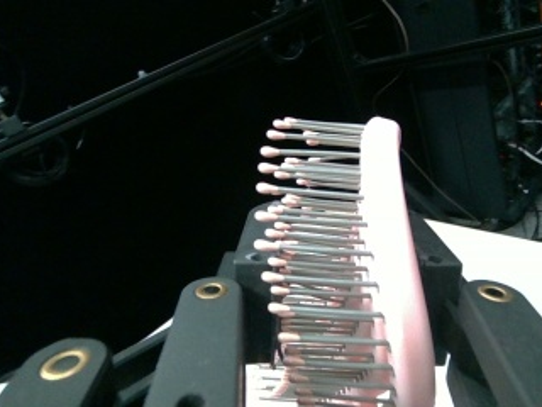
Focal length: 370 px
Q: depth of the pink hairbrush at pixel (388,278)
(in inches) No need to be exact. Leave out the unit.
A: 3
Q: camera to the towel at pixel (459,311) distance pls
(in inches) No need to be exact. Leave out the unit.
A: Not in the image.
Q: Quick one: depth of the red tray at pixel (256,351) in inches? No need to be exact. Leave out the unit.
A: Red tray not visible.
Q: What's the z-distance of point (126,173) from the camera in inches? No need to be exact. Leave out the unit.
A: 40
